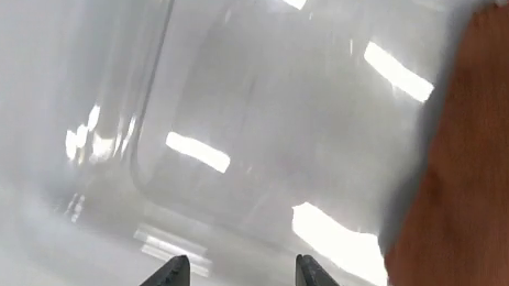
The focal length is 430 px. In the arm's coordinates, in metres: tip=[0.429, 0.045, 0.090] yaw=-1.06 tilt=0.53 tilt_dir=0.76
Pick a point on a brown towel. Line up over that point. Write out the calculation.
Brown towel: pixel (498, 260)
Going straight down, the gripper lands at: (272, 188)
Error right in the picture ≈ 0.091 m
Error up in the picture ≈ -0.002 m
Picture right, in the arm's axes = (cos(yaw), sin(yaw)) = (cos(-1.06), sin(-1.06)) = (0.489, -0.872)
Picture up, in the arm's axes = (-sin(yaw), cos(yaw)) = (0.872, 0.489)
Move = error right × picture right + error up × picture up = 0.091 × (0.489, -0.872) + (-0.002) × (0.872, 0.489) = (0.043, -0.080) m
Goal = tip + move = (0.429, 0.045) + (0.043, -0.080) = (0.472, -0.035) m
Distance to move = √(0.043² + (-0.080)²) = 0.091 m
Lined up already (within 0.02 m)? 0.091 ≥ 0.02, so no
